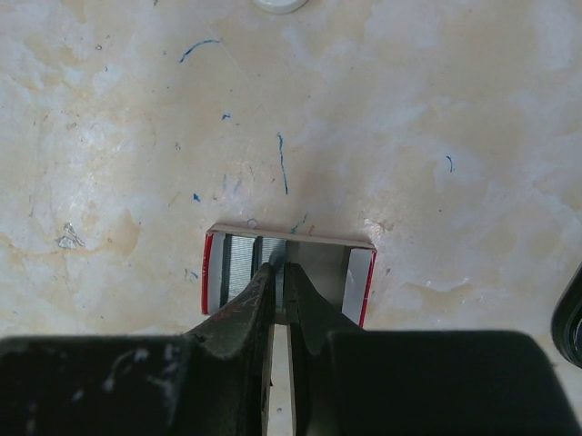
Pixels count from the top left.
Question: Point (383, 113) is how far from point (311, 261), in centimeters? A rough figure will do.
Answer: 7 centimetres

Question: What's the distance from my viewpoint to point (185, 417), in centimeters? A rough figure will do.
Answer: 3 centimetres

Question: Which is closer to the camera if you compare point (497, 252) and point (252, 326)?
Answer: Point (252, 326)

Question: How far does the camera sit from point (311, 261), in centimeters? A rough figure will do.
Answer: 15 centimetres

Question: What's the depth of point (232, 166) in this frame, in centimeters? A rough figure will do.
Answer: 15 centimetres

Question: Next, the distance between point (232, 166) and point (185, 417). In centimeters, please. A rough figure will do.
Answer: 12 centimetres

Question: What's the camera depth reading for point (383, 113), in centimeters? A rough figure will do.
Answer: 14 centimetres

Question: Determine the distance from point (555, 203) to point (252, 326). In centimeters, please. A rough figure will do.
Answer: 13 centimetres

